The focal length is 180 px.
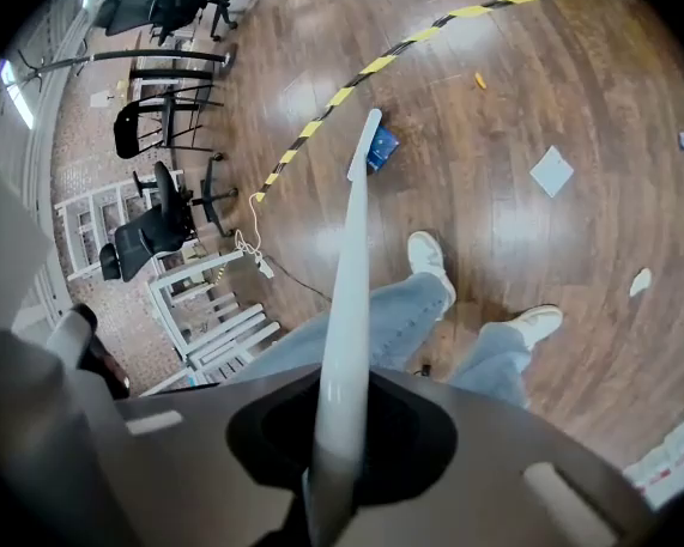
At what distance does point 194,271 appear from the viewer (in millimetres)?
1101

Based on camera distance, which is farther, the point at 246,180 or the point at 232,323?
the point at 232,323

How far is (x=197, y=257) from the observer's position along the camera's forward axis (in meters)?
2.12

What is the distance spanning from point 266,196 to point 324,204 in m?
0.44

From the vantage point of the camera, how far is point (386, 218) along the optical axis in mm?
587

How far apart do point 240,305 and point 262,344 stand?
21.20 inches

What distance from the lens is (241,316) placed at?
140.9 centimetres

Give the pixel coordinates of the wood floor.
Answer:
(545, 70)

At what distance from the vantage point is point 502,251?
1.314ft

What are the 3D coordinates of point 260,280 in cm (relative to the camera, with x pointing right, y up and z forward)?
(-65.2, -5.7, 138.2)

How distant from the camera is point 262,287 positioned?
1.40 metres

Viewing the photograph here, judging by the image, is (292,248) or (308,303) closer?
(292,248)

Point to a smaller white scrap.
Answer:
(640, 283)

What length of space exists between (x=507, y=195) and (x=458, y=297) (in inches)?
13.41

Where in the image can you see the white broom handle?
(351, 273)

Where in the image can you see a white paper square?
[551,170]

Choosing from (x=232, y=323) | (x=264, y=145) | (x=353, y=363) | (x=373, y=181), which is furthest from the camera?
(x=232, y=323)

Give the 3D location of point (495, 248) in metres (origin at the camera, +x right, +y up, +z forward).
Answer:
(0.430, 0.071, 0.411)

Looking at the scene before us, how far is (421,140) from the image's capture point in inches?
16.66

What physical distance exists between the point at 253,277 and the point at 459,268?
1464 millimetres

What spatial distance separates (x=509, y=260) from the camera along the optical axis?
15.51 inches
